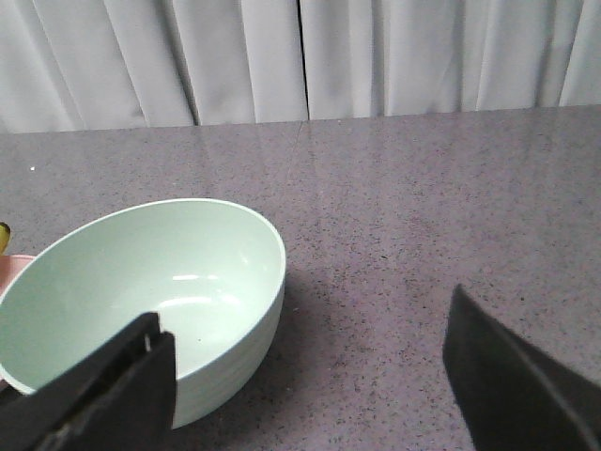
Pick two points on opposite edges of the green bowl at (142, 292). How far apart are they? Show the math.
Actual size ≈ 19.4 cm
Opposite edges: (20, 273), (275, 332)
Apparent size = √((275 − 20)² + (332 − 273)²) = 262 px
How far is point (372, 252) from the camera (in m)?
0.480
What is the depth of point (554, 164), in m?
0.583
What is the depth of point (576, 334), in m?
0.370
